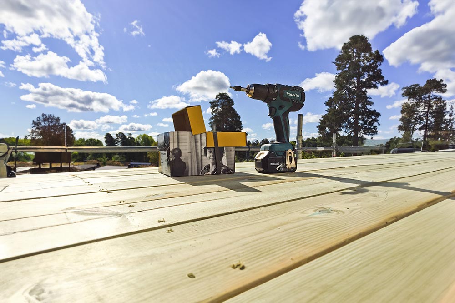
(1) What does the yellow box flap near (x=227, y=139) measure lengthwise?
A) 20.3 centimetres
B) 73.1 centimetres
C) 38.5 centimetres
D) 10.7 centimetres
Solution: D
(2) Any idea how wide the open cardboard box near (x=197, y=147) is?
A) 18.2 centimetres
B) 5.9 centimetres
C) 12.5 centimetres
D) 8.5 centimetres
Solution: A
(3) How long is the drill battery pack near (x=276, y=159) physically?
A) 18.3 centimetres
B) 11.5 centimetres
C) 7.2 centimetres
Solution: B
